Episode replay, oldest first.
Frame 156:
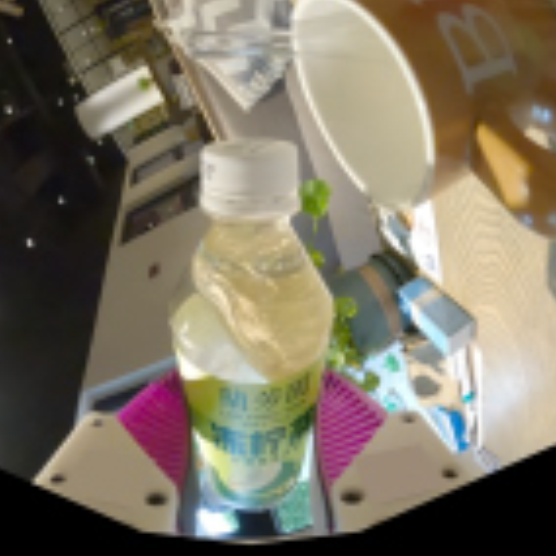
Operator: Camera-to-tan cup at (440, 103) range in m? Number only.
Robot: 0.07
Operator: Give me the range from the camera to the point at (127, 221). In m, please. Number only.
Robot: 4.08
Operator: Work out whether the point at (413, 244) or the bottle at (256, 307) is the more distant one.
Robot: point at (413, 244)
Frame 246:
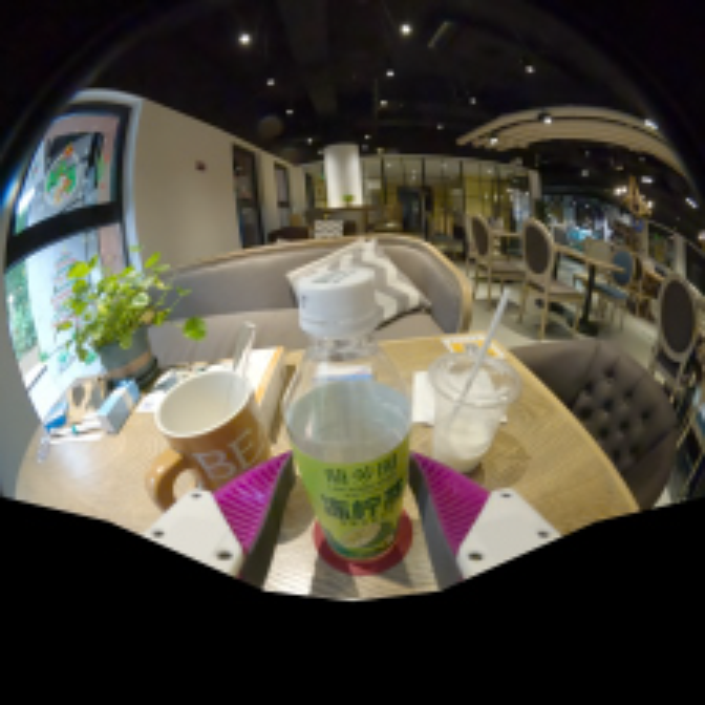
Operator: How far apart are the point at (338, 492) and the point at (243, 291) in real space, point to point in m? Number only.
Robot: 1.40
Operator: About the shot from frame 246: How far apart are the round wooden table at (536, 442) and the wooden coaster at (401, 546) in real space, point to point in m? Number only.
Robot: 0.21
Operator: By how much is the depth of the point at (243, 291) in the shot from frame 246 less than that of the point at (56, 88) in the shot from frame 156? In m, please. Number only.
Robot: 2.61
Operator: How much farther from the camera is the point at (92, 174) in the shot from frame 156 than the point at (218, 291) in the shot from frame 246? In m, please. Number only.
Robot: 2.98
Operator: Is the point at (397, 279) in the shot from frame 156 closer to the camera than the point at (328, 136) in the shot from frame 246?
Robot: yes
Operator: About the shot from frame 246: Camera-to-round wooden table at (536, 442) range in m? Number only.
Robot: 0.27
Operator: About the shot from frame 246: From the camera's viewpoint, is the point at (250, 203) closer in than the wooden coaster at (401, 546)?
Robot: no
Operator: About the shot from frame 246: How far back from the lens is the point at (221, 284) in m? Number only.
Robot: 1.32
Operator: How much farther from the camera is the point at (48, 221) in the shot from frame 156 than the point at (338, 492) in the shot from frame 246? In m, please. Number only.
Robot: 3.32
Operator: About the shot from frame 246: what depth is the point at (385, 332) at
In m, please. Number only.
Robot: 1.05
